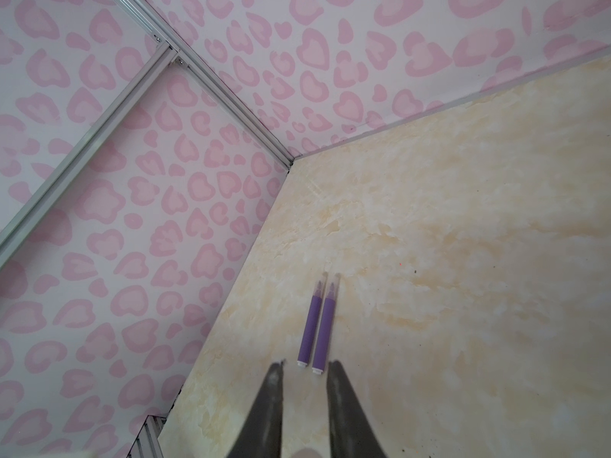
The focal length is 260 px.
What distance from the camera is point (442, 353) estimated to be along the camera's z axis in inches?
10.49

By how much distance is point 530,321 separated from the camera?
233 millimetres

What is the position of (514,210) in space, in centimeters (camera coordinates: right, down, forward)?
(23.6, -2.0, 29.0)

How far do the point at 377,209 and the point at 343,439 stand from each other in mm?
399

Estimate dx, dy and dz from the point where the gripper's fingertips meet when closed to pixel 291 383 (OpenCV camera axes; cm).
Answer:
(-1.9, 16.0, 27.9)

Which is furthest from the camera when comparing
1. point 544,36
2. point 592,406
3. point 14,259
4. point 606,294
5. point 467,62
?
point 14,259

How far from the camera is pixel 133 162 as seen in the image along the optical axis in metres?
0.582

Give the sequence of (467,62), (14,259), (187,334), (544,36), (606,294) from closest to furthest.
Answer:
(606,294), (544,36), (467,62), (14,259), (187,334)

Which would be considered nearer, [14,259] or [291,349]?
[291,349]

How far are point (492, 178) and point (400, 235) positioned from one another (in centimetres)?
13.0

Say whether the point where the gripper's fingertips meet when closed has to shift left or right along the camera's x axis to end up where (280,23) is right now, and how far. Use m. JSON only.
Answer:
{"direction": "left", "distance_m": 0.046}

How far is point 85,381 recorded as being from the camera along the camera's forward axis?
1.742 ft

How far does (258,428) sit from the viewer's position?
64 mm

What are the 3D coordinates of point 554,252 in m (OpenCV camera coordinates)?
(0.239, 0.021, 0.247)

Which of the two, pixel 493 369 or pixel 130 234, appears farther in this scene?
pixel 130 234

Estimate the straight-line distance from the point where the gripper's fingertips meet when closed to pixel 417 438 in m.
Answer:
0.231

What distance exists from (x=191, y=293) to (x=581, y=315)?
2.295ft

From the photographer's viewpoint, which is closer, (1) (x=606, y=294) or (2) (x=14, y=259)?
(1) (x=606, y=294)

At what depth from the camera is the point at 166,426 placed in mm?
529

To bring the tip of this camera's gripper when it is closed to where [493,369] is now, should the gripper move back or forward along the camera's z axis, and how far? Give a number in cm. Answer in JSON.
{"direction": "forward", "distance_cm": 13.9}

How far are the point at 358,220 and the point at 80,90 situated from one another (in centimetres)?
61.3

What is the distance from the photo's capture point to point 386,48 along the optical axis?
1.451 ft

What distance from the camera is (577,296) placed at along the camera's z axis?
221mm

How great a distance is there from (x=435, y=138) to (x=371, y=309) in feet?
0.932

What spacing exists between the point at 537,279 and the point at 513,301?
0.029 meters

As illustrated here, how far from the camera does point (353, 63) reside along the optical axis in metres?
0.488

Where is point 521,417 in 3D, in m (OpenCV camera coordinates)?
(0.175, 0.143, 0.208)
